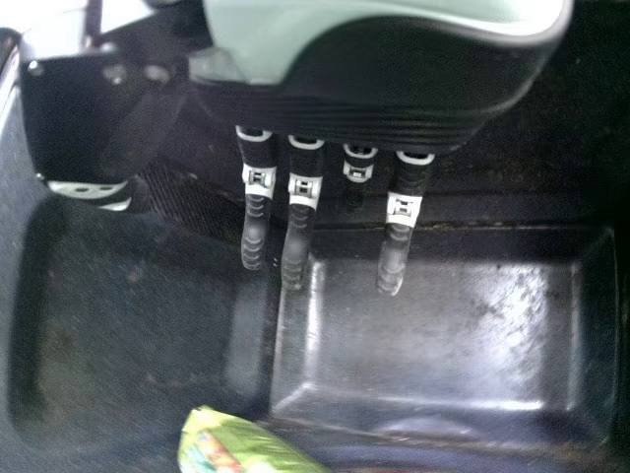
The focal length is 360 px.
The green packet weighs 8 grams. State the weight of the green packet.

8 grams

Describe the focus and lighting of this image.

Slightly blurry, with bright glare

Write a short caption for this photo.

A dark-fingered gripper hovers above a pair of scuffed black bins.

The surface at [528, 439] nearer to the lens than the surface at [81, 339]?

Nope.

Let me know the depth of the packet at [237, 443].

5.3 inches.

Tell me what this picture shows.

A gripper with dark, ribbed fingers and white bands hangs over two dark, worn bins or trays, with part of a green packet at the bottom edge.

How much deeper does the surface at [276, 405] sit in the image than the surface at [547, 407]?

2.4 inches.

How much distance lies between the packet at [237, 443] and the surface at [81, 339], point to point?

3.8 inches.

